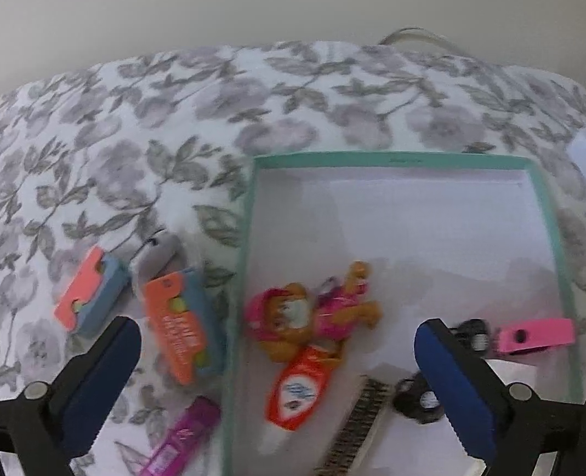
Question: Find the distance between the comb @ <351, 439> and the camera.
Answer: ~169 mm

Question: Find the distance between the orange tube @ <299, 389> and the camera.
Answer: ~181 mm

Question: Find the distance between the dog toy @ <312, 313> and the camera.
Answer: ~189 mm

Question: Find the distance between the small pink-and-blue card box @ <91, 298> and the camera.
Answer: ~219 mm

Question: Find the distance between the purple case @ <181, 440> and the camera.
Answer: ~181 mm

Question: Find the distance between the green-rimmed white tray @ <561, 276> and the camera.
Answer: ~189 mm

